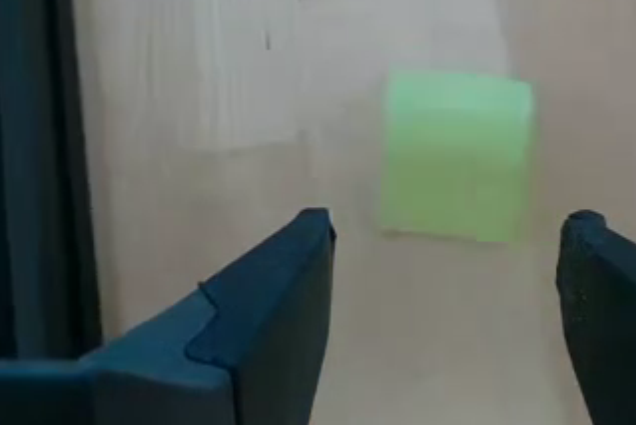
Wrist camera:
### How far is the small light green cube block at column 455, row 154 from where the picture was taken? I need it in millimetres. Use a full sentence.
The estimated depth of the small light green cube block at column 455, row 154 from the camera is 144mm.

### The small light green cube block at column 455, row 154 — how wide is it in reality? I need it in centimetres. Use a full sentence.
The real width of the small light green cube block at column 455, row 154 is roughly 3.2cm.

